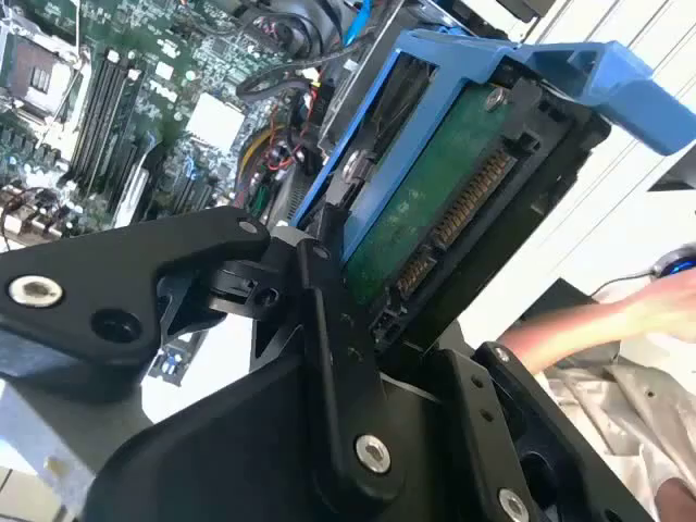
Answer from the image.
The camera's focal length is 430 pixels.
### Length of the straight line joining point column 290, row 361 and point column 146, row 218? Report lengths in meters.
roughly 0.453 meters

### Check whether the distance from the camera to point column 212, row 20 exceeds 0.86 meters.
no

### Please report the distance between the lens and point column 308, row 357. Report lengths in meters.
roughly 0.083 meters

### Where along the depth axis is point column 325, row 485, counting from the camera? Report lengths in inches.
roughly 2.4 inches

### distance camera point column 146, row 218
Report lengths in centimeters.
roughly 47.7 centimeters

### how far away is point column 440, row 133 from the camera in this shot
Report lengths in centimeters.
roughly 11.7 centimeters

